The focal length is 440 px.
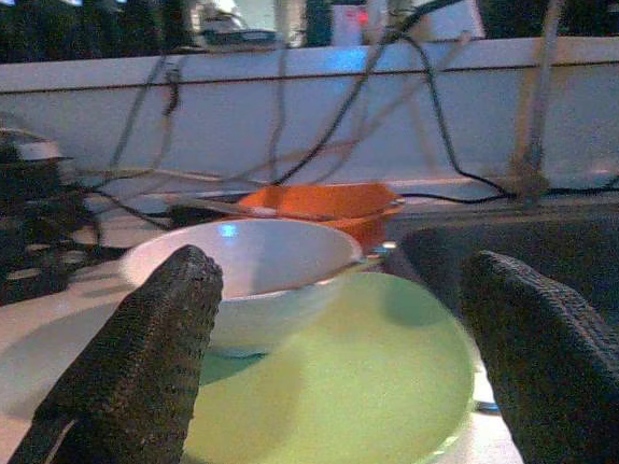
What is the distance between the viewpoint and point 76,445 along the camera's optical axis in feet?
0.179

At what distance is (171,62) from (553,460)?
2.081 feet

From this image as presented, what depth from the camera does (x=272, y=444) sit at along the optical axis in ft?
0.696

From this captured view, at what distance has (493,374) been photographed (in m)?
0.087

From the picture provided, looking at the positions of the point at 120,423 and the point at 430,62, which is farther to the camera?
the point at 430,62

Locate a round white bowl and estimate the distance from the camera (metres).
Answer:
(237, 271), 0.350 metres

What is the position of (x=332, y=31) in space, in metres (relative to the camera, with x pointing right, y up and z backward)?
(0.032, 0.292, -0.643)

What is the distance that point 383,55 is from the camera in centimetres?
59.7

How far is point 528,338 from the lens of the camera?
0.247 ft

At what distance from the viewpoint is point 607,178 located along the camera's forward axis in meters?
0.680

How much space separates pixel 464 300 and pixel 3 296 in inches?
17.72

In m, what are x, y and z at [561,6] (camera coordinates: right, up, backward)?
(0.313, 0.280, -0.552)

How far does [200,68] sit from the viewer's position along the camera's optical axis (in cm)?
59.9

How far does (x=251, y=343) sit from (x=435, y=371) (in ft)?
0.370

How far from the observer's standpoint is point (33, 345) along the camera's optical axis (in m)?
0.336

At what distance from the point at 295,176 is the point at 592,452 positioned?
1.979ft

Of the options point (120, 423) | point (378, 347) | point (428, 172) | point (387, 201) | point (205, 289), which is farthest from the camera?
point (428, 172)

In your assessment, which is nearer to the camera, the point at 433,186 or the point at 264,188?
the point at 264,188
